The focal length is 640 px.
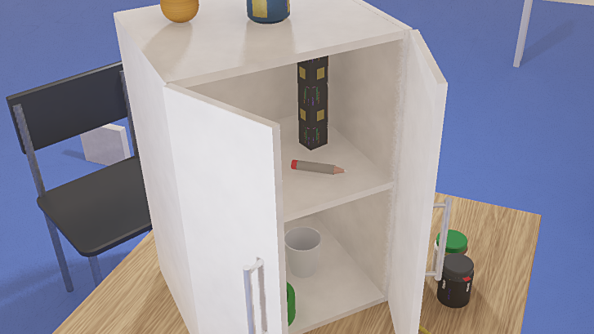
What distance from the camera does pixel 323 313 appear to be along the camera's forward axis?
1237mm

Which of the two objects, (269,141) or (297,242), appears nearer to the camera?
(269,141)

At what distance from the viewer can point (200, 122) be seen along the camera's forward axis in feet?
2.648

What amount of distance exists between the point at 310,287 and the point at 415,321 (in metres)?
0.298

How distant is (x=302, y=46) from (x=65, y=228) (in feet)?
4.770

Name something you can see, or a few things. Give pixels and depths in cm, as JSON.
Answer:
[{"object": "marker", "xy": [316, 167], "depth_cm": 113.6}, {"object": "jar", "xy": [456, 281], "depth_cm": 121.5}, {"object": "box", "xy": [313, 102], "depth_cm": 115.6}]

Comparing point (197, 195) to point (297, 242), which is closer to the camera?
point (197, 195)

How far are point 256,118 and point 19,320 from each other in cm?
201.0

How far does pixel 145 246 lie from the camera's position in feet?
4.707

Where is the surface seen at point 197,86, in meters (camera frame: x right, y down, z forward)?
(-0.186, -0.149, 1.193)

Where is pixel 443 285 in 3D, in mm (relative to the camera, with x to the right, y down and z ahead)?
(281, 228, 1240)

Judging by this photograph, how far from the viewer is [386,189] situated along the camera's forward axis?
1121 millimetres

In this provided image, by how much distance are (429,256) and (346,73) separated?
0.465m

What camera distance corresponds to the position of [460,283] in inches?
47.90

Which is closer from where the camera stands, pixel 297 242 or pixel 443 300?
pixel 443 300

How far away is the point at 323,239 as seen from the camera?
1.421m

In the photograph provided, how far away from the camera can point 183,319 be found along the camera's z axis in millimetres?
1247

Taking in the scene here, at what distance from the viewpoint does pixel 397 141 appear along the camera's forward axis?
1075 millimetres
